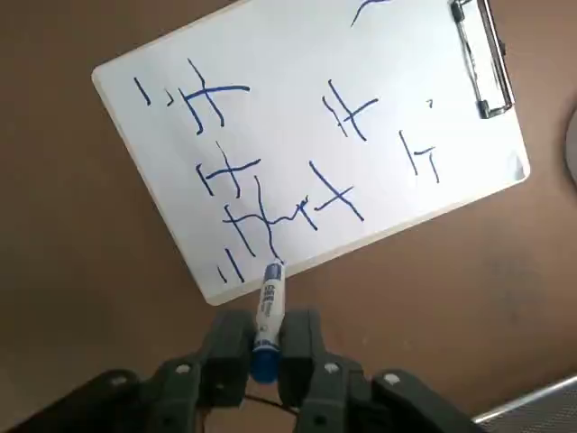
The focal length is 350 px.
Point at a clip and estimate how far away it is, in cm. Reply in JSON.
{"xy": [480, 56], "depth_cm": 27.8}
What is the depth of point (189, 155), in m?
0.29
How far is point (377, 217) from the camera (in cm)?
30.8
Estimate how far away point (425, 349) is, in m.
0.34
